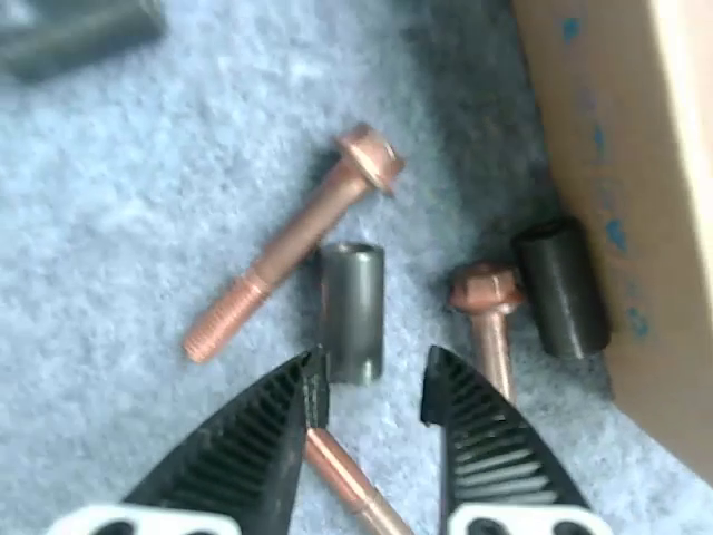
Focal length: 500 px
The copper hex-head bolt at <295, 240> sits 126 mm from the camera.
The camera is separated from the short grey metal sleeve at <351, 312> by 125 mm.
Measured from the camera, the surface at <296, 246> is 127 mm away.
